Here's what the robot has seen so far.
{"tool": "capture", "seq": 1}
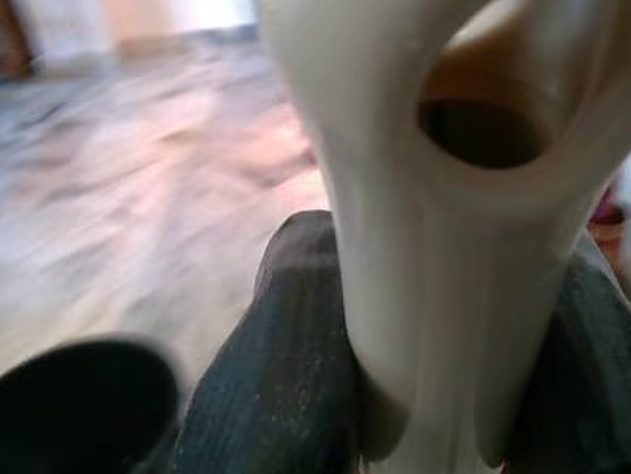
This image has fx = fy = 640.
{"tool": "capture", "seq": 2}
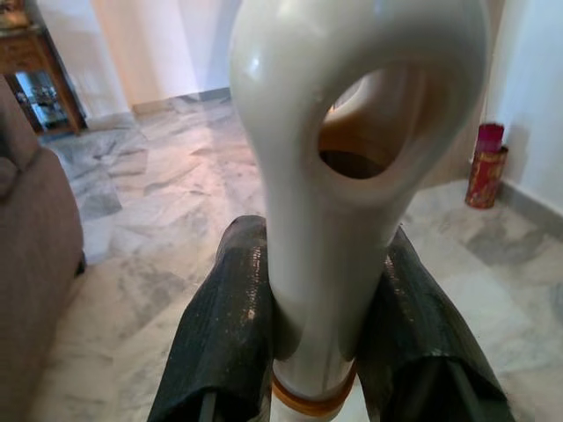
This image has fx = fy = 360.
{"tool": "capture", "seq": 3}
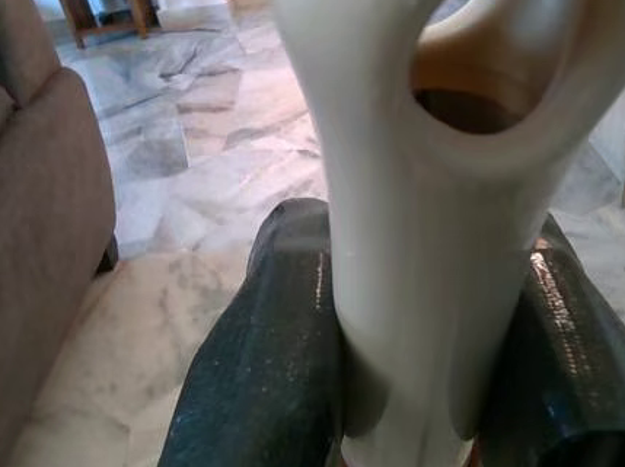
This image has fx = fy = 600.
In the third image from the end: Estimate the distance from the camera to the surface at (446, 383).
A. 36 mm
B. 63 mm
B. 63 mm

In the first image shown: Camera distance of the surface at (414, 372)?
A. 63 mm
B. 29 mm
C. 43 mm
A. 63 mm

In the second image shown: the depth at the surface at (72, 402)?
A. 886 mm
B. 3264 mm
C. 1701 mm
A. 886 mm

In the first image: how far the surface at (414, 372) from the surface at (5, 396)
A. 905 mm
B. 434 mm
A. 905 mm

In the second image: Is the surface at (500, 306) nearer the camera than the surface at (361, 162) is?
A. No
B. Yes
A. No

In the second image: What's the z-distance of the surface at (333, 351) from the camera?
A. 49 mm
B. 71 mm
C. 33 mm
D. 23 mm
B. 71 mm

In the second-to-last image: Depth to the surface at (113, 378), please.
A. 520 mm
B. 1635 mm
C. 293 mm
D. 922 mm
D. 922 mm

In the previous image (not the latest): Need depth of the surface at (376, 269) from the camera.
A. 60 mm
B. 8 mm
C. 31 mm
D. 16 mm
A. 60 mm

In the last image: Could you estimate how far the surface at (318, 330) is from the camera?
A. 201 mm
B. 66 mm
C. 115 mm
B. 66 mm

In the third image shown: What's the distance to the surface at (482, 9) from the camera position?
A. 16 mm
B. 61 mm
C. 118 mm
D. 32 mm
B. 61 mm

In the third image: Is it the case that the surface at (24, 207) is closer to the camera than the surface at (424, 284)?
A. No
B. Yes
A. No

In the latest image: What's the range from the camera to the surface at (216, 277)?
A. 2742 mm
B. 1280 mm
B. 1280 mm

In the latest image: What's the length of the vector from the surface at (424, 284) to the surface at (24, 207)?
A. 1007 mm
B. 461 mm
A. 1007 mm

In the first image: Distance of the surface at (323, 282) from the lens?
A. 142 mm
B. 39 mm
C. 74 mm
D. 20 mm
C. 74 mm

